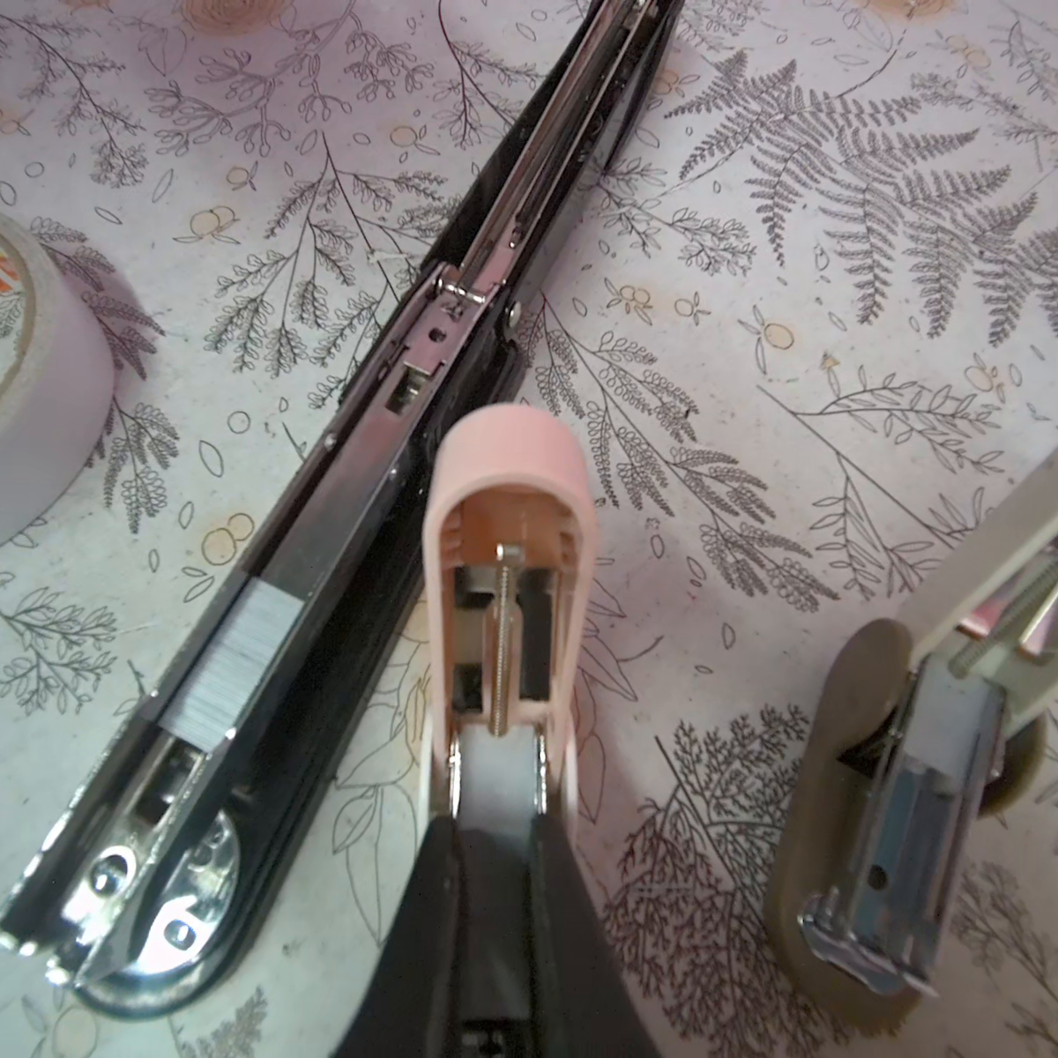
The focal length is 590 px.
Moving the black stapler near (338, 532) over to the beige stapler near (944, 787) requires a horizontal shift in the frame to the right.
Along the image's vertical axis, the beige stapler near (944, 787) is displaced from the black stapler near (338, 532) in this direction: down.
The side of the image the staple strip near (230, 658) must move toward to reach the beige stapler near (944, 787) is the right.
